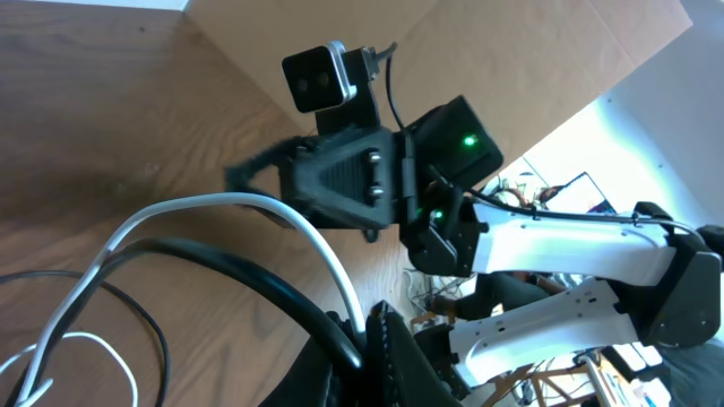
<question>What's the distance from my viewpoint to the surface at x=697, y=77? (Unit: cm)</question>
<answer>It's 269.2 cm away.</answer>
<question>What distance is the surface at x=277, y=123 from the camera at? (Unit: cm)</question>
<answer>That's 88.2 cm.</answer>
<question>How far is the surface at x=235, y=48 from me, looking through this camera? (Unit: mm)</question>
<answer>Estimated at 882 mm.</answer>
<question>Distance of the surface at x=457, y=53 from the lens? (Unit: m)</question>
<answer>Somewhere near 0.826 m.</answer>
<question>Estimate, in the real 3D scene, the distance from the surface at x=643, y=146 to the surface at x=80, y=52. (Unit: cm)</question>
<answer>They're about 358.4 cm apart.</answer>
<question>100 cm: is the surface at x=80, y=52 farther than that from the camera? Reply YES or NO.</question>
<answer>NO</answer>
